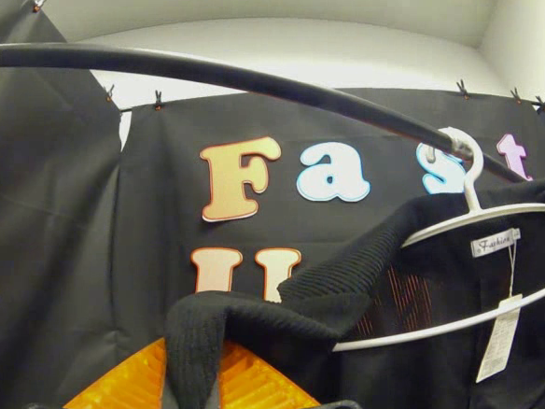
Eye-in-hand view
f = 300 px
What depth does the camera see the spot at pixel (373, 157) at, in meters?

About 0.887 meters.

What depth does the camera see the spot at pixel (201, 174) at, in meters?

About 0.978 meters.

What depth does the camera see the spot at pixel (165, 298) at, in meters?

About 0.859 meters.

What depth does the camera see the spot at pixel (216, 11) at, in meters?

About 1.674 meters.

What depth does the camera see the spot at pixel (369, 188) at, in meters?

About 0.848 meters.

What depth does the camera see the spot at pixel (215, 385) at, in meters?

About 0.096 meters.

